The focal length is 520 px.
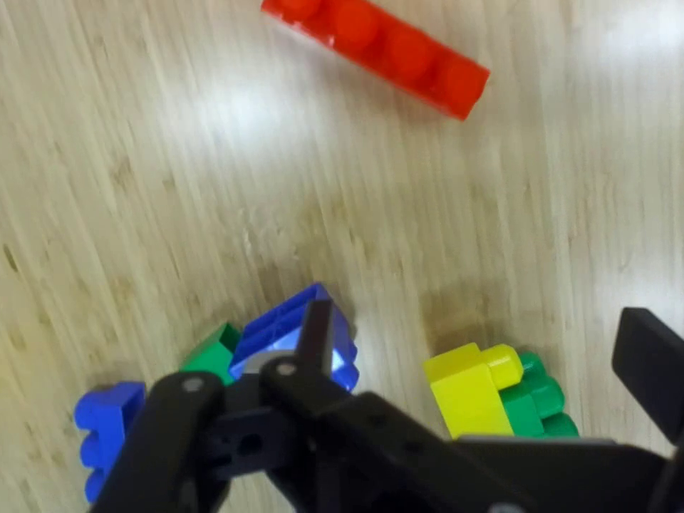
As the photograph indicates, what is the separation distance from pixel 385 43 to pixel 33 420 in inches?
13.98

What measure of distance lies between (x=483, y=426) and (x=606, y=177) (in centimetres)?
18.0

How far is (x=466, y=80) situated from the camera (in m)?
0.28

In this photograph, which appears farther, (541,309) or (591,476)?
(541,309)

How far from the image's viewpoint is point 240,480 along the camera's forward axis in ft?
1.32

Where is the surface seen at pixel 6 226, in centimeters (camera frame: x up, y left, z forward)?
(1.9, 21.2, 35.1)

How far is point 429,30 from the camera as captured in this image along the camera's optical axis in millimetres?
309

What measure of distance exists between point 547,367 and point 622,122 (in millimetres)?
177

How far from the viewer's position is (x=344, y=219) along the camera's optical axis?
345 millimetres

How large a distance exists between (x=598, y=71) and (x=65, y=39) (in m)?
0.32

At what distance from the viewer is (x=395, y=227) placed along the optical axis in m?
0.35

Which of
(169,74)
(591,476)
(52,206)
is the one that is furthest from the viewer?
(52,206)

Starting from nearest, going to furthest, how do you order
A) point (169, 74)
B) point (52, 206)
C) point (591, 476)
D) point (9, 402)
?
point (591, 476) < point (169, 74) < point (52, 206) < point (9, 402)

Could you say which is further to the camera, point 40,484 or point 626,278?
point 40,484

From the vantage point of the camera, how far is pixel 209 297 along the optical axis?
364 mm

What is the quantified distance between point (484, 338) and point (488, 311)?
21 millimetres

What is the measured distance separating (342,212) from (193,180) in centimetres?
9.6

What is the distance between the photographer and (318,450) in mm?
97

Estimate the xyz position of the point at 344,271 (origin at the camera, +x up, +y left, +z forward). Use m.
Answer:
(-0.010, -0.002, 0.356)

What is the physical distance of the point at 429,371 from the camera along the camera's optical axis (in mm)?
318

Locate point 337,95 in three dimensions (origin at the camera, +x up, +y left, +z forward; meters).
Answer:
(0.099, 0.002, 0.323)

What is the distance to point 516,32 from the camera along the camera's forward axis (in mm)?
309
